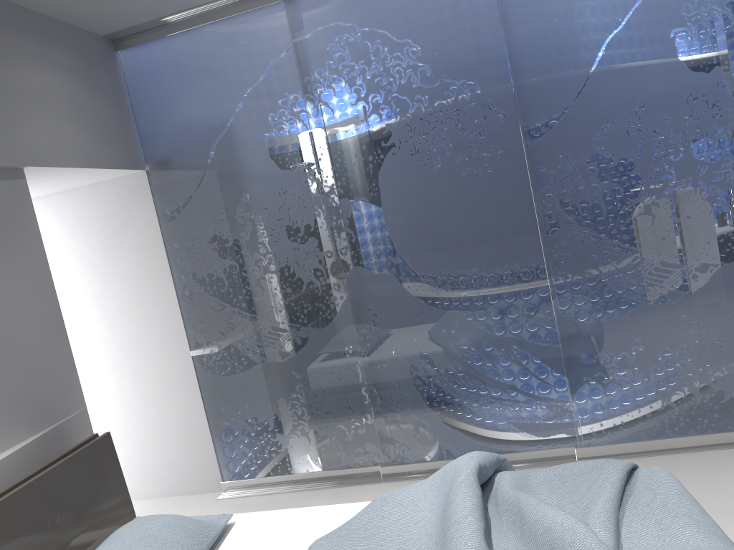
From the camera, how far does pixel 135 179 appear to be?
3732 millimetres

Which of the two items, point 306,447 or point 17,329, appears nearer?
point 17,329

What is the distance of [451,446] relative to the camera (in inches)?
138

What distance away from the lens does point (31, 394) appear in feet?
8.53

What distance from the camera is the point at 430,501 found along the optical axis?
7.32ft

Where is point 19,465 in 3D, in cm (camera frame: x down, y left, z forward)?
(72, 132, 241)

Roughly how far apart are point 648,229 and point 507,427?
1246mm

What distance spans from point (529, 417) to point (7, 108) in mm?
2884

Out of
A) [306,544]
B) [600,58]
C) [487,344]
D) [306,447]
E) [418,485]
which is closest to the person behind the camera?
[306,544]

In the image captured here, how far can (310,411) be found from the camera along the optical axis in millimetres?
3677

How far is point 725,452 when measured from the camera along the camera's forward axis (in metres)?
3.09

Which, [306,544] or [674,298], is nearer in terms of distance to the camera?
[306,544]

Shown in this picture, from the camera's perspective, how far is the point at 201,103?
3544 millimetres

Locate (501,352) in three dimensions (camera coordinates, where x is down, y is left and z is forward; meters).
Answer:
(0.41, -0.71, 3.35)

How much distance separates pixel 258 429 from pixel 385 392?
83 cm

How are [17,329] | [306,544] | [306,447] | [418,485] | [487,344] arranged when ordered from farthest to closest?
[306,447]
[487,344]
[17,329]
[418,485]
[306,544]

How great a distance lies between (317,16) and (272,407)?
7.18 ft

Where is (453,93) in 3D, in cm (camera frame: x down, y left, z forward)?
(-92, -44, 321)

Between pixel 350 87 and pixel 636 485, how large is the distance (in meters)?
2.30

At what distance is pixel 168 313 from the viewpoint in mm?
3815

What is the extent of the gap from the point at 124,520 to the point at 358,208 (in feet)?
6.06

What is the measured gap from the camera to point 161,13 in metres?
3.37

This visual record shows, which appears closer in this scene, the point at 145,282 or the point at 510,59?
the point at 510,59
